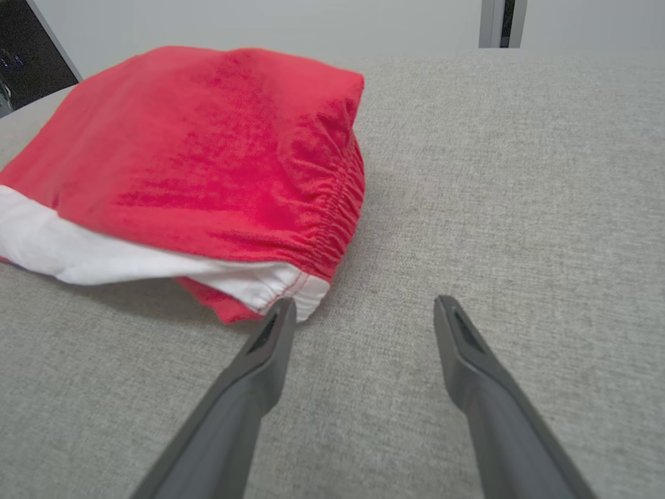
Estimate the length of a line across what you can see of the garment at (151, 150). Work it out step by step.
True span ≈ 9.5 cm
Opposite edges: (118, 282), (177, 47)
Span in the image = √((177 - 118)² + (282 - 47)²) = 242 px
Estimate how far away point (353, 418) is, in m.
0.102
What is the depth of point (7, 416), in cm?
12.4
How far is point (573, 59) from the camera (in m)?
0.243
